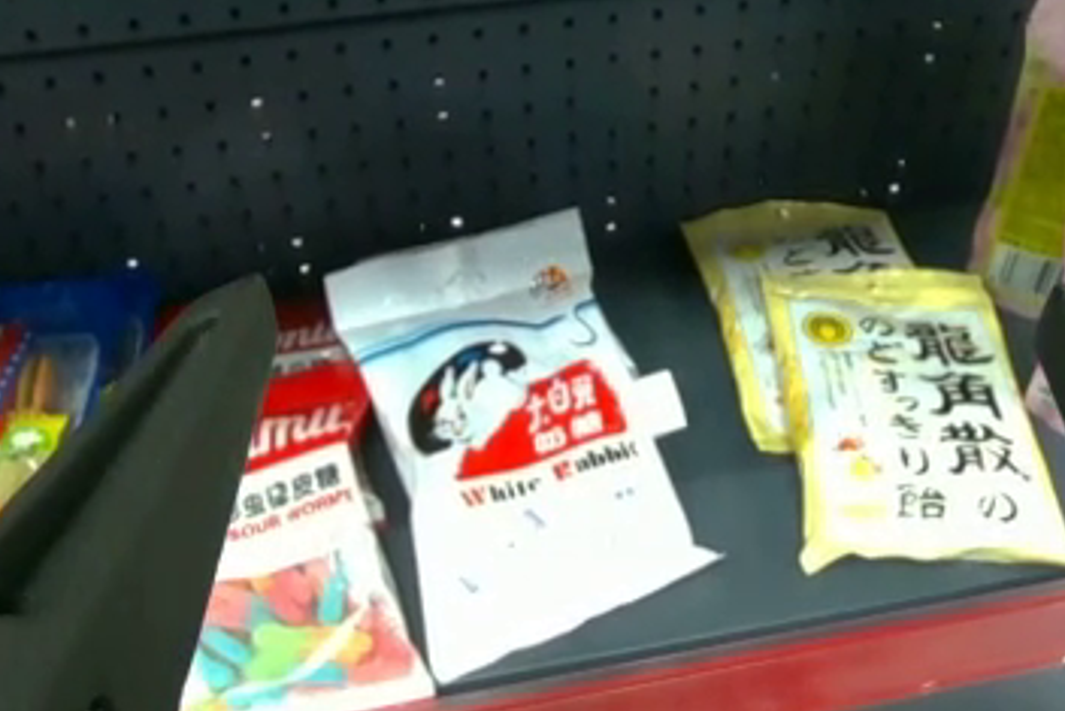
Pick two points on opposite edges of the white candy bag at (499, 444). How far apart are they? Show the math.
Actual size ~ 14.4 cm
Endpoints: (401, 472), (672, 396)
Apparent size = sqrt((672 - 401)**2 + (472 - 396)**2) = 281 px
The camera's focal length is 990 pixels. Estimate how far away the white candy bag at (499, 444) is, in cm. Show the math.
Distance from the camera = focal length * actual size / apparent size = 990 * 14.4 / 281 = 50.7 cm
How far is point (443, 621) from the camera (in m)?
0.447
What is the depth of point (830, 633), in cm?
46.1
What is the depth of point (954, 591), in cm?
46.9
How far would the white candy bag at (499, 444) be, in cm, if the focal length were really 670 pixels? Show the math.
Distance from the camera = focal length * actual size / apparent size = 670 * 14.4 / 281 = 34.3 cm
